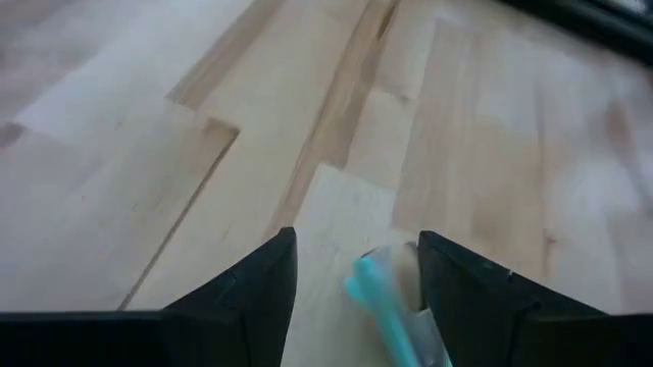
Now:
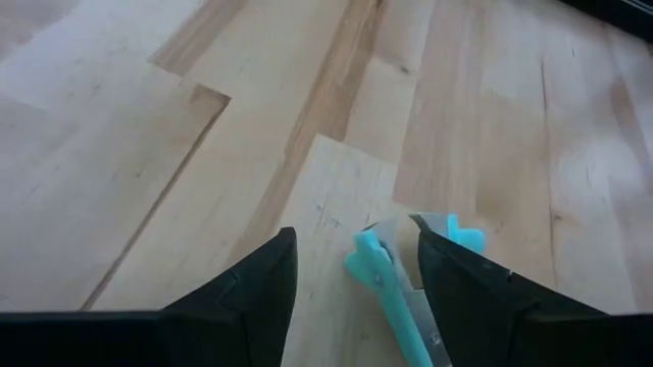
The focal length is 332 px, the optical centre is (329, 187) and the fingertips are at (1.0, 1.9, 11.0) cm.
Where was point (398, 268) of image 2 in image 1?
[395, 292]
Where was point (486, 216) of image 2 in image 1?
[481, 239]
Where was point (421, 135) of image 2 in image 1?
[419, 161]
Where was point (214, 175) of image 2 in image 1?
[225, 204]
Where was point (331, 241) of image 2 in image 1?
[331, 265]
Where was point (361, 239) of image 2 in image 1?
[360, 265]
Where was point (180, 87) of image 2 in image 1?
[193, 121]
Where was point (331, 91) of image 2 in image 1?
[333, 121]
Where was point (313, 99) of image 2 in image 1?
[317, 129]
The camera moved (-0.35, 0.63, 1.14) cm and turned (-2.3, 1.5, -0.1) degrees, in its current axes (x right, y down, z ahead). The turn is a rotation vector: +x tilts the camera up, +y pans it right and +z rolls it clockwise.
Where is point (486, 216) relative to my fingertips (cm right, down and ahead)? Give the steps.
Same point in image 1: (481, 239)
Lens distortion: small
Corrected for the turn = (481, 239) rotated by (2.3, -1.5, 0.1) degrees = (470, 225)
Parallax in x = 470 - 486 = -16 px
Pixels from centre = 470 - 329 = 141 px
Depth = (focal length × move right - pixels from centre × move ahead) / parallax = (332 × (-0.35) - 141 × 1.14) / (-16) = (-116.2 - 160.74) / (-16) = -276.94 / (-16) = 17.3 cm
Right of the camera = (x - centre x) × depth / focal length = (486 - 329) × 17.3 / 332 = 8.2 cm
Down from the camera = (y - centre y) × depth / focal length = (216 - 187) × 17.3 / 332 = 1.5 cm
Offset = (right, down, depth) - fingertips = (8.2, 1.5, 17.3) - (1.0, 1.9, 11.0) = (7.2, -0.4, 6.3) cm
Would the fingertips close on that exact spot? no
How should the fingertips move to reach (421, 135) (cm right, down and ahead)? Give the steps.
Same point in image 1: (419, 161)
Lens distortion: small
Corrected for the turn = (419, 161) rotated by (2.3, -1.5, 0.1) degrees = (410, 148)
Parallax in y = 148 - 135 = 13 px
Pixels from centre = 148 - 187 = -39 px
Depth = (focal length × move down - pixels from centre × move ahead) / parallax = (332 × 0.63 - (-39) × 1.14) / 13 = (209.16 - (-44.46)) / 13 = 253.62 / 13 = 19.5 cm
Right of the camera = (x - centre x) × depth / focal length = (421 - 329) × 19.5 / 332 = 5.4 cm
Down from the camera = (y - centre y) × depth / focal length = (135 - 187) × 19.5 / 332 = -3.1 cm
Offset = (right, down, depth) - fingertips = (5.4, -3.1, 19.5) - (1.0, 1.9, 11.0) = (4.4, -5.0, 8.5) cm
Would the fingertips close on that exact spot? no
